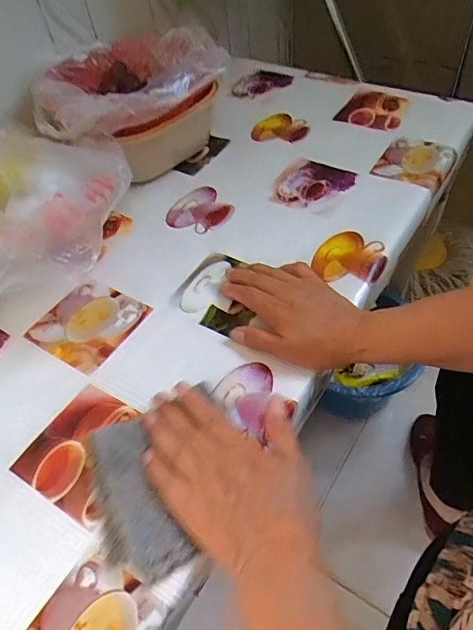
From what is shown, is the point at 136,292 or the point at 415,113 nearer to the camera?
the point at 136,292

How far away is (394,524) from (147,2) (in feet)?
3.238

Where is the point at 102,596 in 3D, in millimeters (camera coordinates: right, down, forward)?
(-96, 201, 328)

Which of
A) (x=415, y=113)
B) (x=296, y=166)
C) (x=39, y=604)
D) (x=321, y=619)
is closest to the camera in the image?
(x=321, y=619)

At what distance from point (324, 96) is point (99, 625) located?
754 millimetres

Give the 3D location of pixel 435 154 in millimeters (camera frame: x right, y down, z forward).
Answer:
(266, -214, 618)

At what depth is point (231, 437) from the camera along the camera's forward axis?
0.362 meters

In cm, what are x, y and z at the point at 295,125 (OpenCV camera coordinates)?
(9.1, -29.1, 71.5)

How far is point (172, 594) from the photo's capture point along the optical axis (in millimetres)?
324

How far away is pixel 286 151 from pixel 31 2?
38.6 cm

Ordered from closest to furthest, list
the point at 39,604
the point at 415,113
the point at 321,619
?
the point at 321,619
the point at 39,604
the point at 415,113

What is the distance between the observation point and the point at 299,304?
43.0 centimetres

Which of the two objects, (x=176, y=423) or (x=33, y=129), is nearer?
(x=176, y=423)

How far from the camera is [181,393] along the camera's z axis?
0.395 metres

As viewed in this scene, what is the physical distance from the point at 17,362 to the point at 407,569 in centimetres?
72.7

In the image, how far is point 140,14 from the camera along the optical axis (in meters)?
0.750

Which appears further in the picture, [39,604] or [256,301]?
[256,301]

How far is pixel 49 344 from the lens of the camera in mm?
479

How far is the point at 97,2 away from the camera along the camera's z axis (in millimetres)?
695

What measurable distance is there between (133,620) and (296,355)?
0.238 m

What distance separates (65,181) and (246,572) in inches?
15.75

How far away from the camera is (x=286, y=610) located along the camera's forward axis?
0.937ft

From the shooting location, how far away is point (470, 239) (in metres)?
1.229
